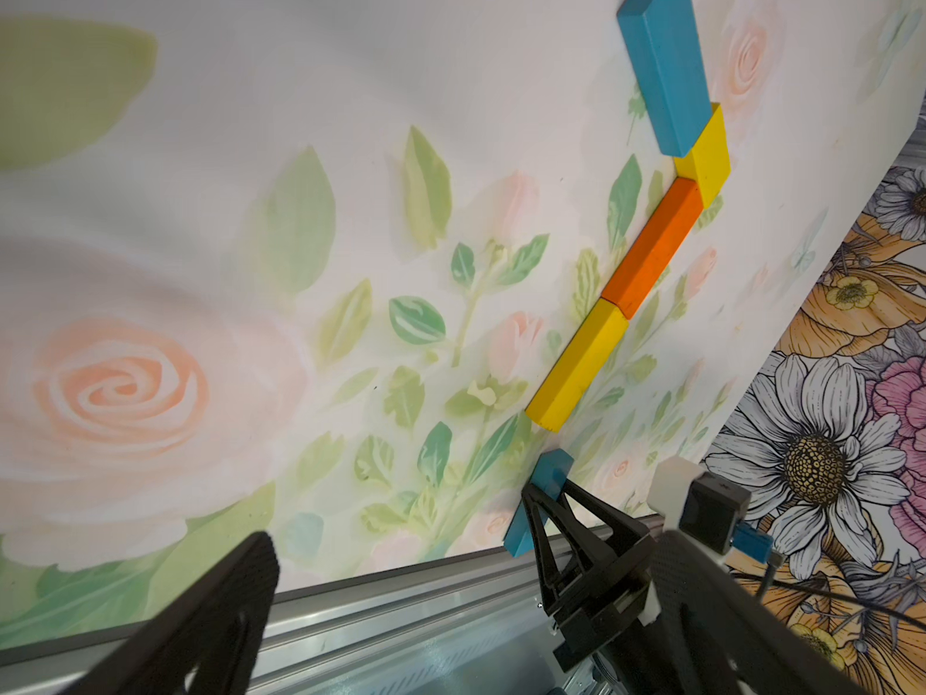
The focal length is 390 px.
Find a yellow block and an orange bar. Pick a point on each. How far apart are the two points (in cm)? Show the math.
Yellow block: at (601, 332), depth ≈ 25.1 cm
Orange bar: at (679, 210), depth ≈ 24.9 cm
Difference across the image ≈ 8.7 cm
Depth difference = 25.1 - 24.9 = 0.2 cm
Distance = √(difference across the image² + depth difference²) = √(8.7² + 0.2²) = 8.7 cm
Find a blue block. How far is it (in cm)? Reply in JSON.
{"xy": [687, 112], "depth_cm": 21.2}
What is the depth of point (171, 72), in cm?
9.8
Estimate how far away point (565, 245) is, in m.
0.21
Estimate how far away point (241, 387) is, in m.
0.14
